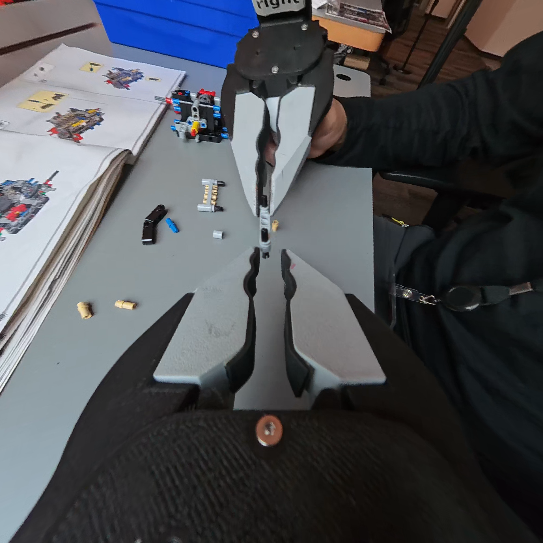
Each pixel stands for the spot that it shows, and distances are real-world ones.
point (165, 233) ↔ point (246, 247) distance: 76 mm
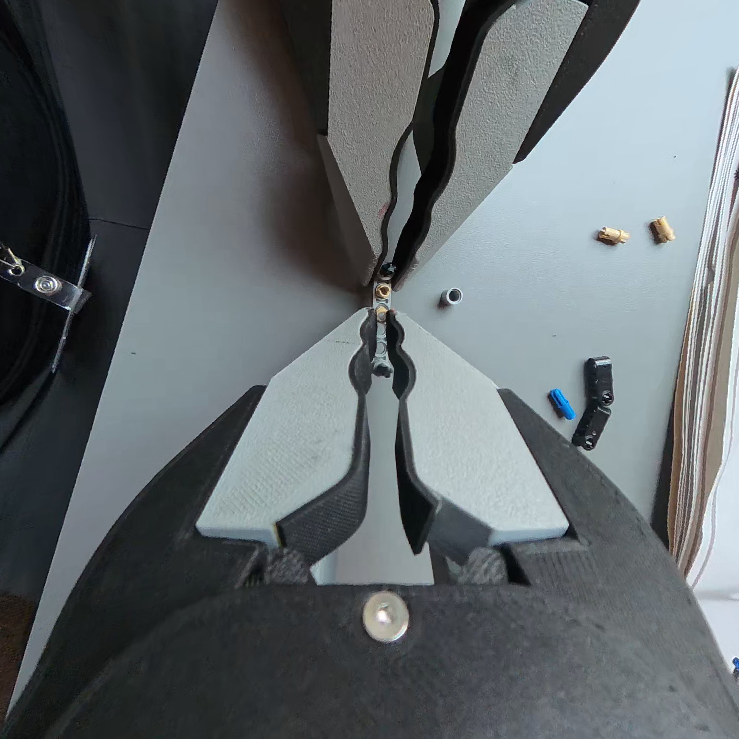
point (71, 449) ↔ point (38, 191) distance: 163 mm
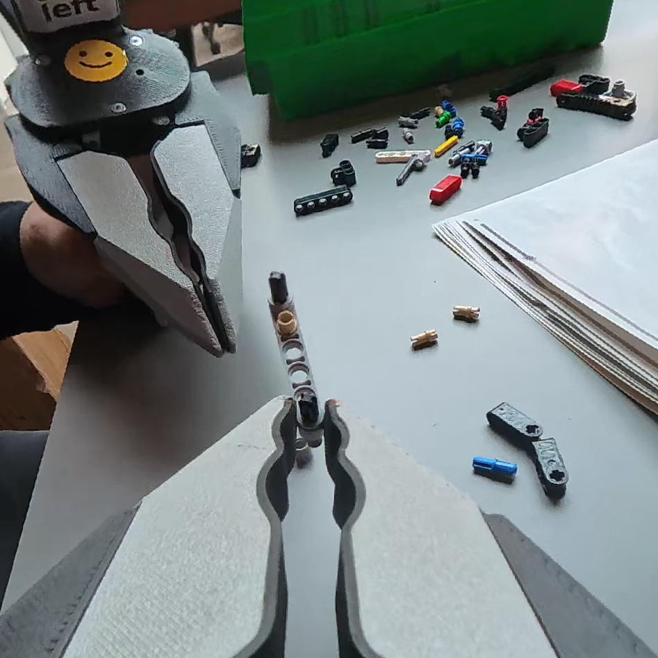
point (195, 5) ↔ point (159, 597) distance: 700 mm
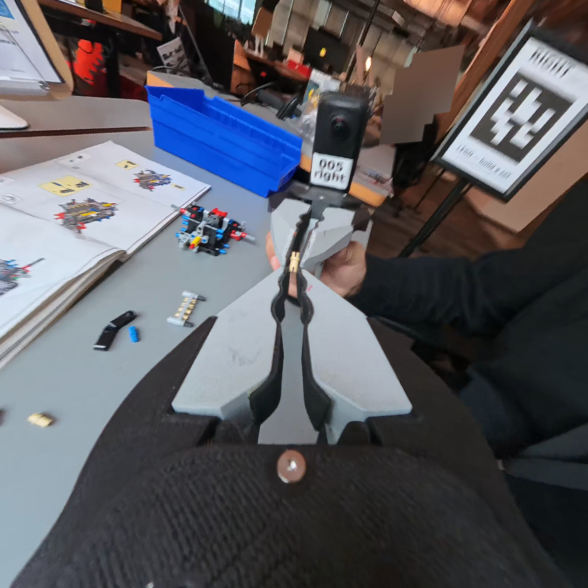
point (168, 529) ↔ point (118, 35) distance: 2425 mm
